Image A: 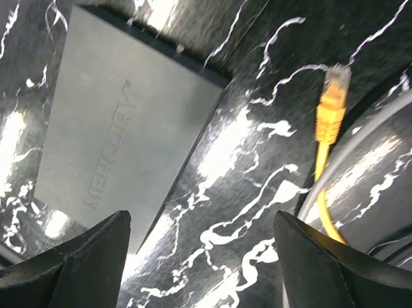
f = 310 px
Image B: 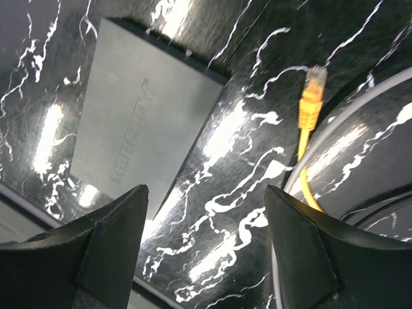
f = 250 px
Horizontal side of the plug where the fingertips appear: left
